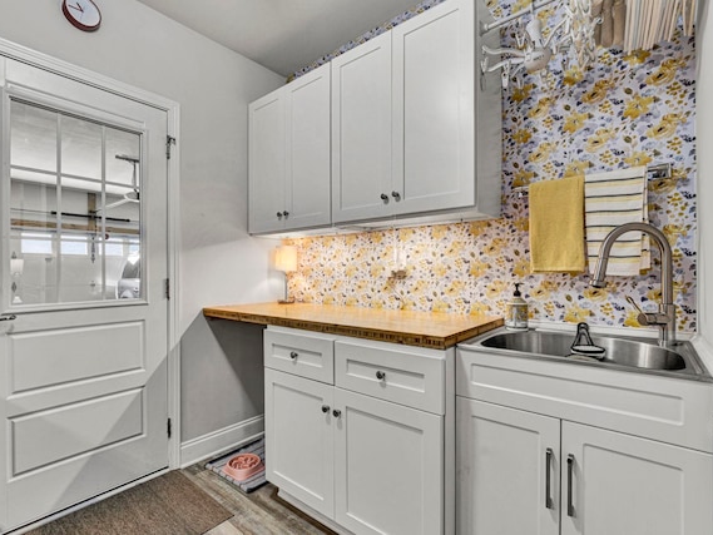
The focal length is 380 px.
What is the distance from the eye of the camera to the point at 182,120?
2.27 meters

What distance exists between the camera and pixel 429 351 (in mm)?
1417

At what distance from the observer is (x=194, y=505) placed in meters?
1.87

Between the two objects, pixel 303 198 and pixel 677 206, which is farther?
pixel 303 198

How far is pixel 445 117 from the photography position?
5.60ft

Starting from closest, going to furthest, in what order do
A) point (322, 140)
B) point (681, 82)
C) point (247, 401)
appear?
point (681, 82)
point (322, 140)
point (247, 401)

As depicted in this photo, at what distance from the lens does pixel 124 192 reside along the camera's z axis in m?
2.02

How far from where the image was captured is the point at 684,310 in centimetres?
151

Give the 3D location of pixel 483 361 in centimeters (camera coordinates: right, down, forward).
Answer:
(45, 34, 139)

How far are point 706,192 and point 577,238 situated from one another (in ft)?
1.48

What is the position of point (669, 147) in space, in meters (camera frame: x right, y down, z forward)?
(1.23, -0.47, 1.54)

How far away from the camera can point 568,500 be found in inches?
48.1

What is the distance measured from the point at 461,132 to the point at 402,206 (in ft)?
1.36

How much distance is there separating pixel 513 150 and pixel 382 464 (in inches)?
61.2

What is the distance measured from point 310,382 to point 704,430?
1341mm

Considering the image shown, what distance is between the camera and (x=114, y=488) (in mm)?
1978

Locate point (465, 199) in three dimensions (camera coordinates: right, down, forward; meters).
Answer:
(0.46, -0.29, 1.65)

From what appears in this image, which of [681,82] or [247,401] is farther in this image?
[247,401]

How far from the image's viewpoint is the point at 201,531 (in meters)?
1.68

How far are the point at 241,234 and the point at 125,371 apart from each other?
42.2 inches

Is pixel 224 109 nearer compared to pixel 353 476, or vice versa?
pixel 353 476

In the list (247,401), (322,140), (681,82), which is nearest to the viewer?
(681,82)

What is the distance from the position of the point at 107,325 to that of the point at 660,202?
8.57 feet
